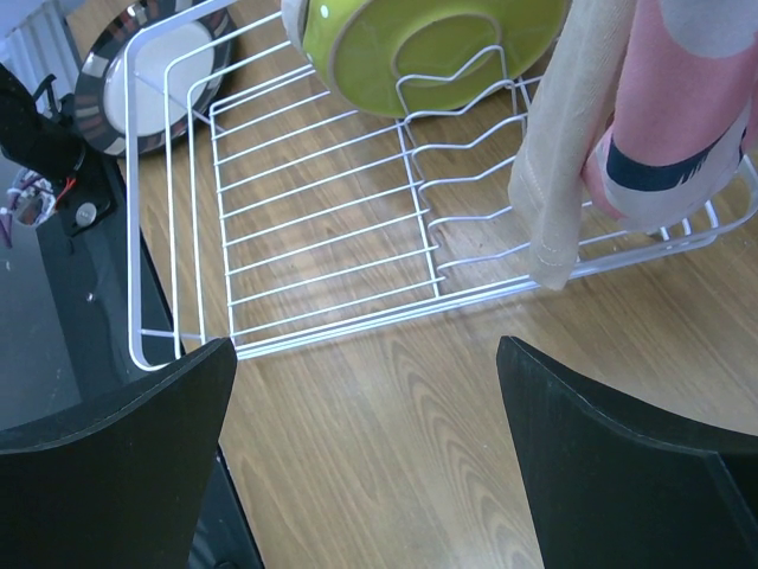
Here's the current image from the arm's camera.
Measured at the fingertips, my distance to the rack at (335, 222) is 29.9 centimeters.
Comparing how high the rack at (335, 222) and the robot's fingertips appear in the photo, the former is higher.
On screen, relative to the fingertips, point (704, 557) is lower.
